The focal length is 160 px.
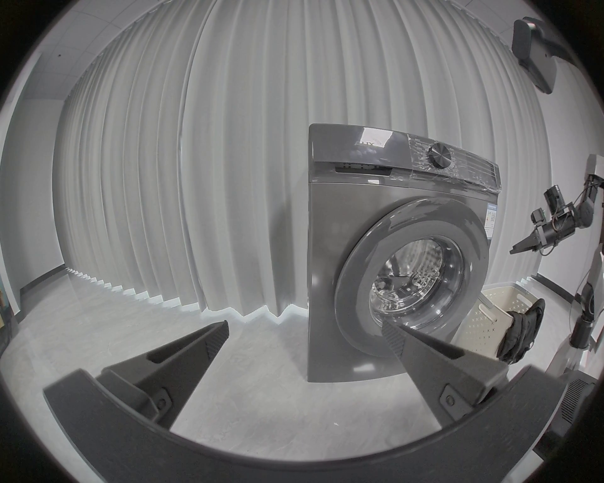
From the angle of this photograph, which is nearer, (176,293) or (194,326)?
(194,326)

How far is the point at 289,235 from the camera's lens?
836 mm

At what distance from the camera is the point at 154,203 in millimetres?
766

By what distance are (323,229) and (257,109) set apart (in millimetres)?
665

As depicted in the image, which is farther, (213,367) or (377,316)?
(213,367)

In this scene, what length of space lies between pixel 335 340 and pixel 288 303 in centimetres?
55.9

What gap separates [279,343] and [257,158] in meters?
0.892

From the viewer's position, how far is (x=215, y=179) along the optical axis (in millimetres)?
702

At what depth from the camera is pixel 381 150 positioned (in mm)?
288

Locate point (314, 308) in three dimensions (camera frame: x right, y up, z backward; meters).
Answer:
(0.033, -0.176, -0.406)

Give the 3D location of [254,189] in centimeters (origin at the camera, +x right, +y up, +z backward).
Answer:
(-21.5, 24.0, -72.4)

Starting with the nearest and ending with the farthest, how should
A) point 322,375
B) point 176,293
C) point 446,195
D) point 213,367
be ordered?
1. point 446,195
2. point 322,375
3. point 213,367
4. point 176,293

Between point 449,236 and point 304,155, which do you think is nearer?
point 449,236

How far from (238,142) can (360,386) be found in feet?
3.856

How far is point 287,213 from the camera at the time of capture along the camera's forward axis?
2.645ft

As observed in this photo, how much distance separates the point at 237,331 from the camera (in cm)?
80.1

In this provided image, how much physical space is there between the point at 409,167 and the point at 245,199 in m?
0.672

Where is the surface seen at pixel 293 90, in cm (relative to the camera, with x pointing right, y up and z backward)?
(-3.7, 75.1, -63.2)

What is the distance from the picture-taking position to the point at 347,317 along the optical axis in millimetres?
377

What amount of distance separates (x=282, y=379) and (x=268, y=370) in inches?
2.94

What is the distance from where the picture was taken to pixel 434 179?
0.295 m

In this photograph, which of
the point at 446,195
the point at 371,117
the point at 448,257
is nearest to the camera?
the point at 446,195

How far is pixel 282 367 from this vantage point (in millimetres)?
608
